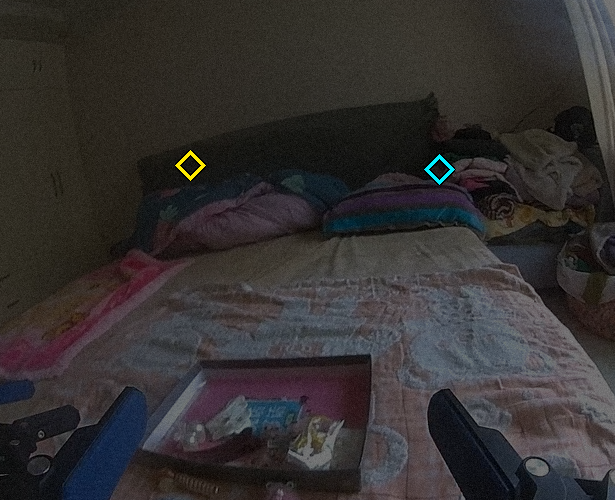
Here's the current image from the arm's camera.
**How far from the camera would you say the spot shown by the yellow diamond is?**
236.8 cm

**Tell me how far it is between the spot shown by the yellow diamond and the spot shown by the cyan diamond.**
166.4 cm

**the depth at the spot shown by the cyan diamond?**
187.2 cm

